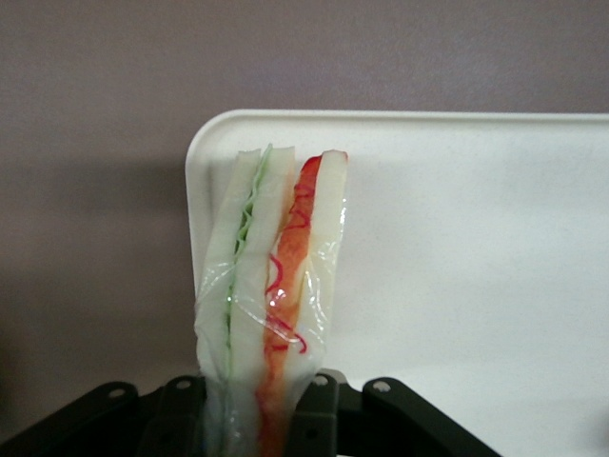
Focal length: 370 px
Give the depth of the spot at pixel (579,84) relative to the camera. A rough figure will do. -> 0.21 m
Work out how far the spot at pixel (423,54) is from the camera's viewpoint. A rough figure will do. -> 0.21 m
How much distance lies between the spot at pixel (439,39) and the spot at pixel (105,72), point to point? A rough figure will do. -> 0.19 m
